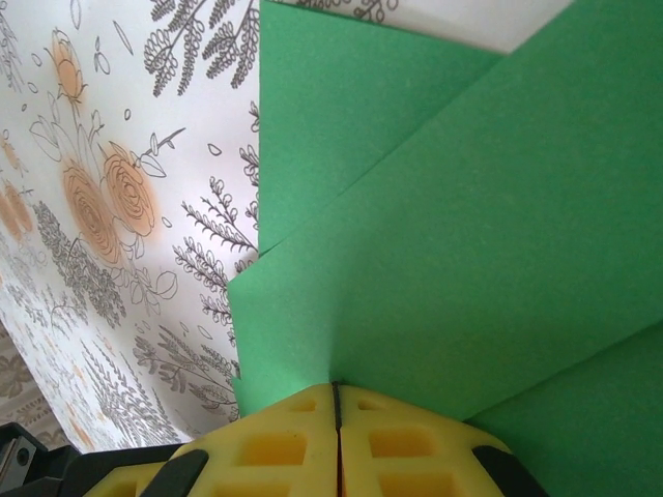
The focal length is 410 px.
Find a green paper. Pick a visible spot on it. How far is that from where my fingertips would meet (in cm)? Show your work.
Where the fingertips would meet: pixel (339, 402), depth ≈ 9.3 cm
Green paper: pixel (489, 258), depth ≈ 5.8 cm
Forward = object depth - fingertip depth = 5.8 - 9.3 = -3.5 cm
Right of the fingertips ≈ 2.1 cm
Down from the fingertips ≈ -3.4 cm
Distance = √(forward² + right² + down²) = √((-3.5)² + 2.1² + (-3.4)²) = 5.3 cm
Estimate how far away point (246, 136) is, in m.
0.079
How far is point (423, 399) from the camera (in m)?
0.076
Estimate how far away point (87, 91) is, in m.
0.114
